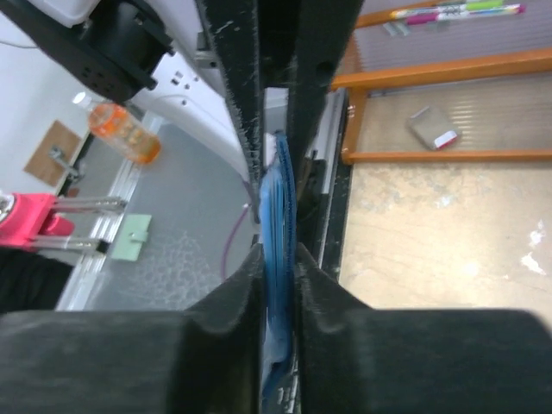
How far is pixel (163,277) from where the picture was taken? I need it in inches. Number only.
26.1
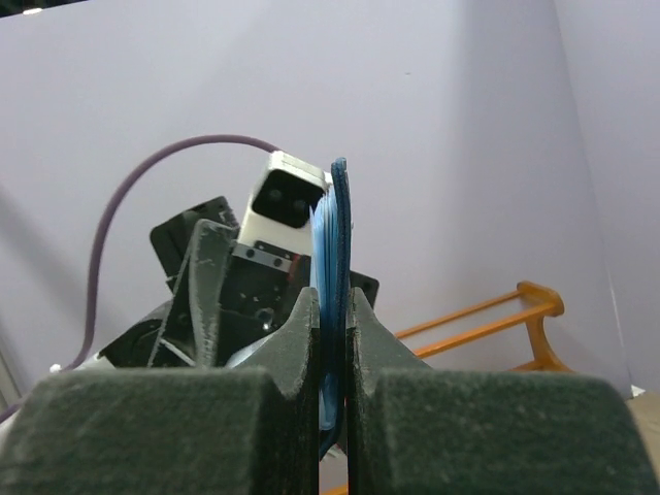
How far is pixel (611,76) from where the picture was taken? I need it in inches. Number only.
24.9
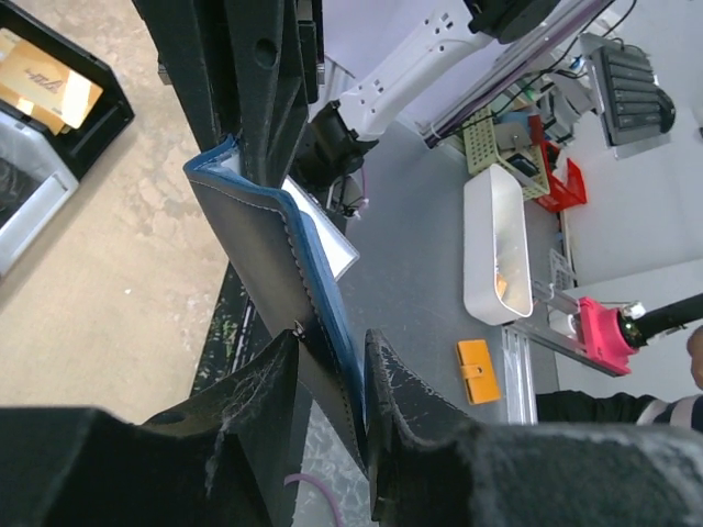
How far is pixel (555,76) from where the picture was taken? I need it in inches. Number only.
31.5
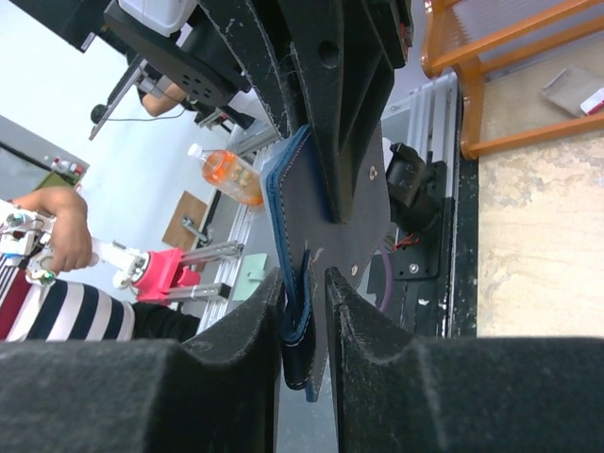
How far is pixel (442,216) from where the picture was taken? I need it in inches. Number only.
21.4
